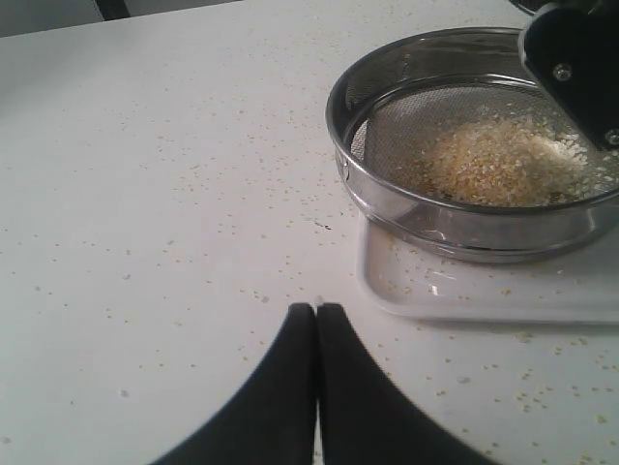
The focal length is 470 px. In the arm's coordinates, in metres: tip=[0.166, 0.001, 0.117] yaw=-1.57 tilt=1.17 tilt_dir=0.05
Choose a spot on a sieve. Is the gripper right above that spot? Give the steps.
Sieve: pixel (427, 84)
Going straight down, the gripper lands: below the picture
Offset right in the picture: about 0.085 m
Offset up in the picture: about 0.292 m
Picture right, in the arm's axes = (cos(yaw), sin(yaw)) = (cos(-1.57), sin(-1.57)) = (0.001, -1.000)
Picture up, in the arm's axes = (-sin(yaw), cos(yaw)) = (1.000, 0.001)
Move = offset right * picture right + offset up * picture up = 0.085 * (0.001, -1.000) + 0.292 * (1.000, 0.001) = (0.292, -0.085) m
New position = tip + move = (0.166, 0.001) + (0.292, -0.085) = (0.458, -0.084) m
Length of the move = sqrt(0.292^2 + (-0.085)^2) = 0.304 m
Lined up (within 0.02 m)? 0.304 >= 0.02, so no
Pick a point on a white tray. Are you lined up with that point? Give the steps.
White tray: pixel (573, 288)
Going straight down, the gripper lands: below the picture
Offset right in the picture: about 0.130 m
Offset up in the picture: about 0.098 m
Picture right, in the arm's axes = (cos(yaw), sin(yaw)) = (cos(-1.57), sin(-1.57)) = (0.001, -1.000)
Picture up, in the arm's axes = (-sin(yaw), cos(yaw)) = (1.000, 0.001)
Move = offset right * picture right + offset up * picture up = 0.130 * (0.001, -1.000) + 0.098 * (1.000, 0.001) = (0.098, -0.130) m
New position = tip + move = (0.166, 0.001) + (0.098, -0.130) = (0.264, -0.129) m
Length of the move = sqrt(0.098^2 + (-0.130)^2) = 0.163 m
Lined up (within 0.02 m)? 0.163 >= 0.02, so no
